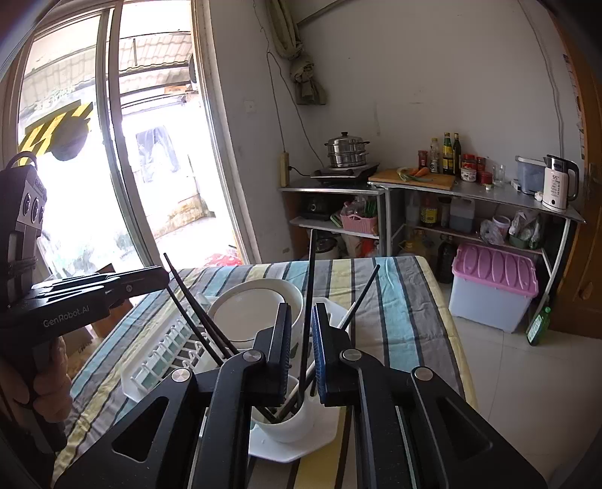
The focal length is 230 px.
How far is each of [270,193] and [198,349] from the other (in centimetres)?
128.4

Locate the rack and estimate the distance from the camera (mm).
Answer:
(151, 369), 301 mm

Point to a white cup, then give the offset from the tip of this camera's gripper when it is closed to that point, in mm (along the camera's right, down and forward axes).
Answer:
(286, 425), offset (-14, 135, 53)

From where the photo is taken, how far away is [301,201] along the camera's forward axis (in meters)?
1.667

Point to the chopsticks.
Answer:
(196, 312)

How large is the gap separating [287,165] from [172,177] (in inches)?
77.66

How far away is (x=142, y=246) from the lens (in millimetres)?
1069

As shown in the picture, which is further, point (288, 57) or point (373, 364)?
point (288, 57)

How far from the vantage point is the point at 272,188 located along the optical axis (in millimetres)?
1509

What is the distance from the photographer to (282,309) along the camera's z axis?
0.369 ft

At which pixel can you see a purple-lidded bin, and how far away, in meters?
(493, 278), 0.844 meters

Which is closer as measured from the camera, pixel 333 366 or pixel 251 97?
pixel 333 366

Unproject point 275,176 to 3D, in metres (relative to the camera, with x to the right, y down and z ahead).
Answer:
(-0.159, -0.511, 1.499)

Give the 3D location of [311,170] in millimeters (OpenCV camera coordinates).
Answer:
(93, -633, 1713)

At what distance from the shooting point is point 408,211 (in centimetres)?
133.8

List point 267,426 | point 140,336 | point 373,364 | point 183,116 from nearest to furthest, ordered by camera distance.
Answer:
1. point 373,364
2. point 267,426
3. point 140,336
4. point 183,116

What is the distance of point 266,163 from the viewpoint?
55.89 inches

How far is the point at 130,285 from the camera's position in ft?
0.436

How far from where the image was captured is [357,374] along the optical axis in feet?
0.229

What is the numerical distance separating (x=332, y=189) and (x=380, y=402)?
1.278 meters

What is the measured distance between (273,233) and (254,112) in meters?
0.841
